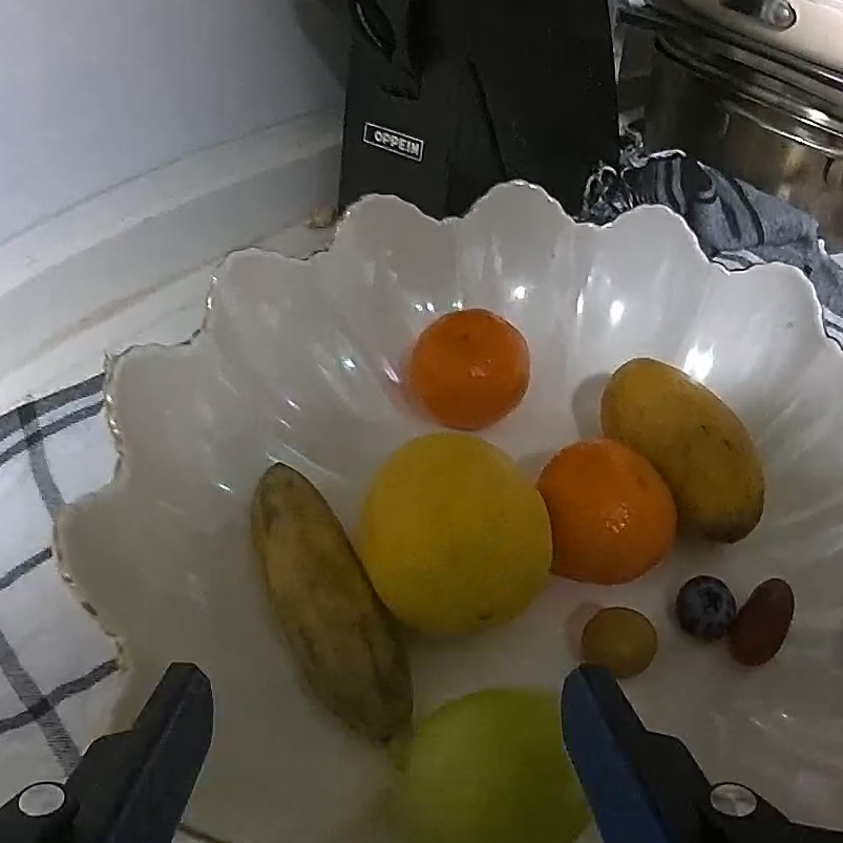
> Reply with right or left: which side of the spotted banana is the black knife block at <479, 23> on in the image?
Right.
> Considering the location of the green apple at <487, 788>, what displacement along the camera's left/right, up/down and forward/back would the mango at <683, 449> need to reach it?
3.1 inches left; 3.2 inches down; 2.8 inches back.
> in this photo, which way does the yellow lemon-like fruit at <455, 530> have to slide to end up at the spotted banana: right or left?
Left.
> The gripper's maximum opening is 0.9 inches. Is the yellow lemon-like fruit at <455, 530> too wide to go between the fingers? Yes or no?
Yes.
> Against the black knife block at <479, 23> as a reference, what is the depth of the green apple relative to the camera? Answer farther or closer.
Closer.
